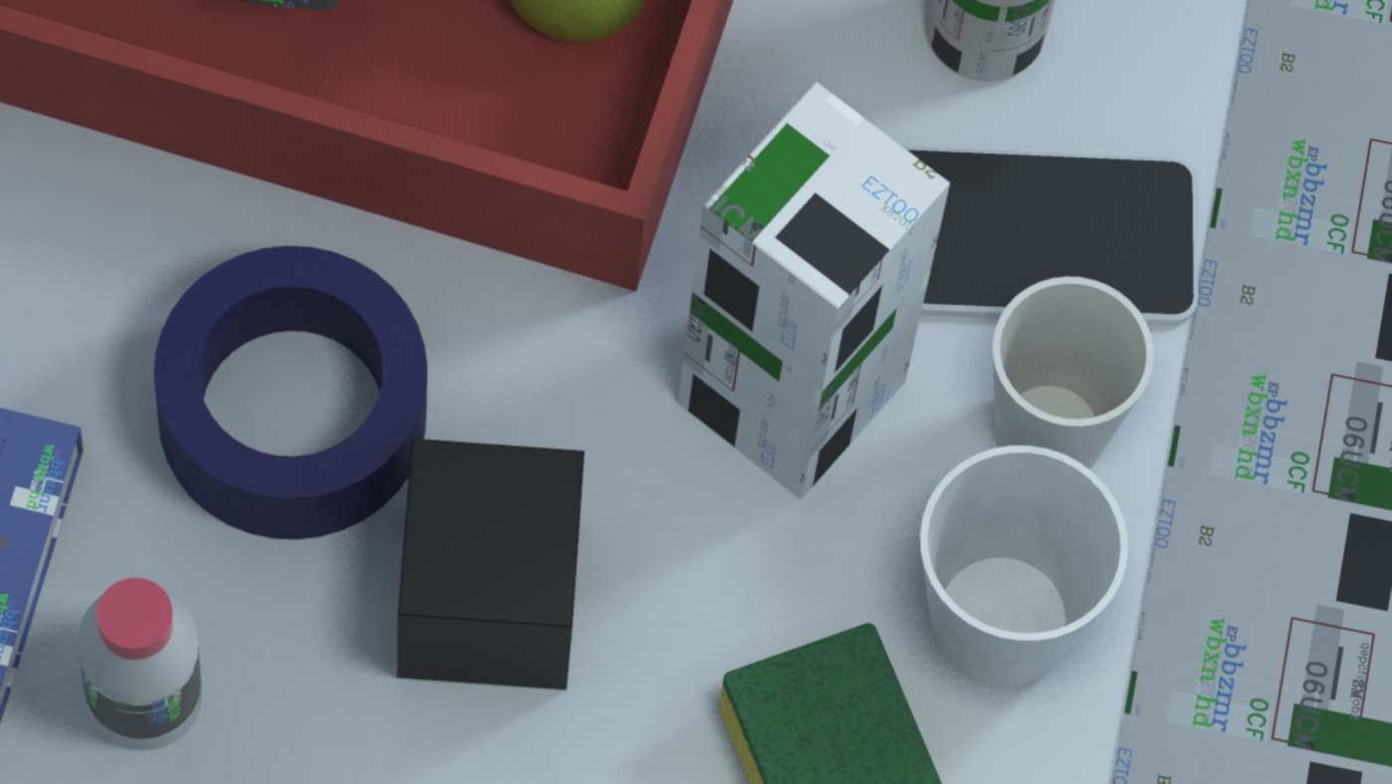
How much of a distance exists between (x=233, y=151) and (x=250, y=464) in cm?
15.6

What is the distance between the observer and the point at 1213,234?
11.382 feet

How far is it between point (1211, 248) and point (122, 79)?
1207 millimetres

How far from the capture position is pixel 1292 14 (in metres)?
3.529

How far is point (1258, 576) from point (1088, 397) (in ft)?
3.240

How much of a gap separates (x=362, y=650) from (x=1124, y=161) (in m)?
0.394

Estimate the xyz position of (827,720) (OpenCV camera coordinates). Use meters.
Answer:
(0.054, 0.134, 2.327)

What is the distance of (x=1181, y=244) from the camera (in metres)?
2.448

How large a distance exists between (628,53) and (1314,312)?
1062 millimetres

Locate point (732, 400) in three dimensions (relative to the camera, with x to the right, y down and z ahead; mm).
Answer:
(15, 4, 2369)

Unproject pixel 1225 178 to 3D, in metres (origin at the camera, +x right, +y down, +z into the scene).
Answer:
(0.323, -0.130, 3.484)

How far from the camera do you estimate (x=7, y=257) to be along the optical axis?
2427mm

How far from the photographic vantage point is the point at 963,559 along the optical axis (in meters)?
2.384

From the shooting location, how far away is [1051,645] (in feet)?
7.559

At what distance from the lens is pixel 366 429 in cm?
235.4

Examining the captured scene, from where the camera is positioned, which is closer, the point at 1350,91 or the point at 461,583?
the point at 461,583

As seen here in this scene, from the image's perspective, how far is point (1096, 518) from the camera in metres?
2.328

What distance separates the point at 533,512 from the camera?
7.588 ft

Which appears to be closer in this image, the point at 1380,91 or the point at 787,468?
the point at 787,468

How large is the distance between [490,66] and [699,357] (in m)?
0.191
